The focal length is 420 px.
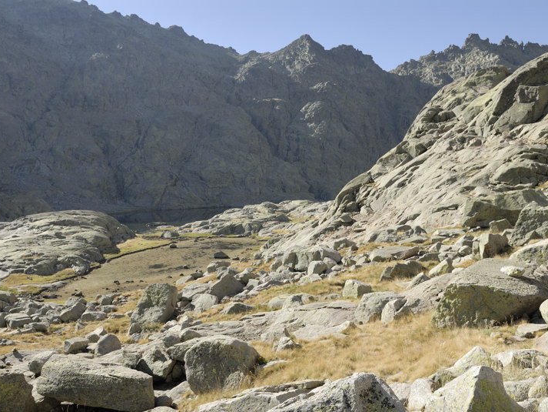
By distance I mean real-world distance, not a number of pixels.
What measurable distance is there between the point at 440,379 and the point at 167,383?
993 cm

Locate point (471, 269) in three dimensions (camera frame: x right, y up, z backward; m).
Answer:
(6.80, -2.20, -14.21)

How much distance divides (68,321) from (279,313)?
909 inches

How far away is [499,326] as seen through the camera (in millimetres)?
12183

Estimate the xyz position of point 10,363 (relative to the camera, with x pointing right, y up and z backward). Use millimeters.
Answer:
(-11530, -6868, -18554)

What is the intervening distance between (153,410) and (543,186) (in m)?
36.2

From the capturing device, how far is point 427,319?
1419 centimetres

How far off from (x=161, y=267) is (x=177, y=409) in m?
64.4

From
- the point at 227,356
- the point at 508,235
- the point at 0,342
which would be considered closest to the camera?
the point at 227,356

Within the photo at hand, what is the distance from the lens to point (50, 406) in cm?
1345

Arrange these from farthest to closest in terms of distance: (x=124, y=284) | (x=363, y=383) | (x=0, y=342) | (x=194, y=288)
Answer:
(x=124, y=284)
(x=194, y=288)
(x=0, y=342)
(x=363, y=383)

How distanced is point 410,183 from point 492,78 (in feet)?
132

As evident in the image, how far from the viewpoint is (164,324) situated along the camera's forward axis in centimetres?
2643

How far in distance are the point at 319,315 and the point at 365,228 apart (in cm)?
3094

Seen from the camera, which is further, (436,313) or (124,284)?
(124,284)

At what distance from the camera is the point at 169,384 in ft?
48.5

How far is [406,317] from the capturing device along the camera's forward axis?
1510 centimetres

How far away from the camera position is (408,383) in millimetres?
9725

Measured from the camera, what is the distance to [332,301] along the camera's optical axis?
20110mm

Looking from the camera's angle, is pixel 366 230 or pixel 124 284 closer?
pixel 366 230

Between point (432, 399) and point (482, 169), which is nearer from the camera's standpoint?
point (432, 399)

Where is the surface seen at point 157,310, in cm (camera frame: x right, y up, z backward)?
(-766, -692, -2781)

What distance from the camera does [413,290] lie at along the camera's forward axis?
17320 millimetres
